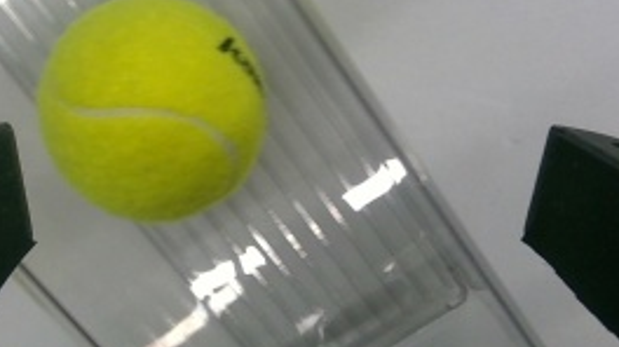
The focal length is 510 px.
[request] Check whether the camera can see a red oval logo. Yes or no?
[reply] No
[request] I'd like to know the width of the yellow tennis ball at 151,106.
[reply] Roughly 2.4 inches
